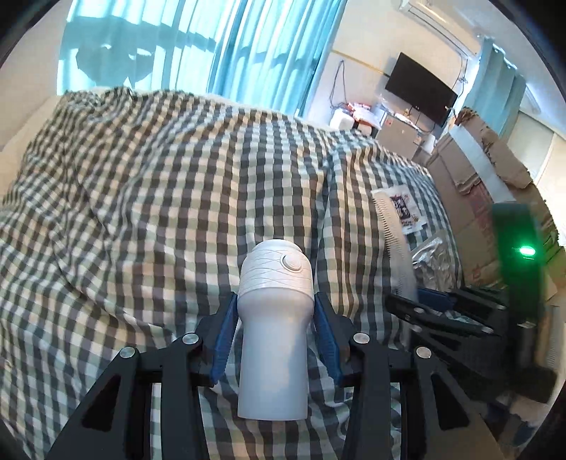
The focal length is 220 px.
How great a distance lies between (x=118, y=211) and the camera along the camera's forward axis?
0.18 m

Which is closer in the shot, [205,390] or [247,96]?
[205,390]

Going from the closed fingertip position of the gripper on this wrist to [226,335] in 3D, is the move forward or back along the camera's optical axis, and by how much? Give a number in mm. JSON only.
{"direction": "back", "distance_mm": 44}

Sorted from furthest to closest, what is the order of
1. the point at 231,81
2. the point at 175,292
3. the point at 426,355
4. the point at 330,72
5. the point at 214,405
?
the point at 231,81
the point at 330,72
the point at 175,292
the point at 214,405
the point at 426,355

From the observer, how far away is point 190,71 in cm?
114.3

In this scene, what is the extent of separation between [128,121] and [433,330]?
0.39 m

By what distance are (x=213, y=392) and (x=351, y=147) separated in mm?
306

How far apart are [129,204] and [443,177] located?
0.42 metres

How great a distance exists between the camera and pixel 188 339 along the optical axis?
0.07m

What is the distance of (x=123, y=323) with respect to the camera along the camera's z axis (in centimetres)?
13.5

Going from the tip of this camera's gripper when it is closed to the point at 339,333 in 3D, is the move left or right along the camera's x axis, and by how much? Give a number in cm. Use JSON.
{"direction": "right", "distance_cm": 2.6}

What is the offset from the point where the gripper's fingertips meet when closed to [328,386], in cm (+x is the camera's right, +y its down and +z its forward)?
(4.1, 7.4, 0.5)

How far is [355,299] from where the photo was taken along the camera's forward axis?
197 mm

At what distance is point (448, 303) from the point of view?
0.13 m

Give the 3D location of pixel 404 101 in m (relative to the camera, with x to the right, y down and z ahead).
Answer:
(1.176, -1.271, 1.385)

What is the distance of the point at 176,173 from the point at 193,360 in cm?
18.5

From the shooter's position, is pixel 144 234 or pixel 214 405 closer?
pixel 214 405

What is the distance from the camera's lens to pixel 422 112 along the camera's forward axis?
1.40m

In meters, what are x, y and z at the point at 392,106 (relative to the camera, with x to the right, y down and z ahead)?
(1.062, -1.220, 1.456)

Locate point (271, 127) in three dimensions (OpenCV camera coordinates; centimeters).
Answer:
(-0.3, -16.5, 28.2)

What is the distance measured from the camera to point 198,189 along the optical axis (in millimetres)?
198

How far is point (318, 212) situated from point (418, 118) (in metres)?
2.15

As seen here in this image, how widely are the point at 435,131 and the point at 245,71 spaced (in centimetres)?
191.6

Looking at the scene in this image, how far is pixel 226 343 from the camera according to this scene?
0.08 m

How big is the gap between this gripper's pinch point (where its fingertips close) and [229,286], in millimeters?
58

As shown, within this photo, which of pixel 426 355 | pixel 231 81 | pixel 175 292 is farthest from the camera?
pixel 231 81

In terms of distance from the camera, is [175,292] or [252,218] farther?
[252,218]
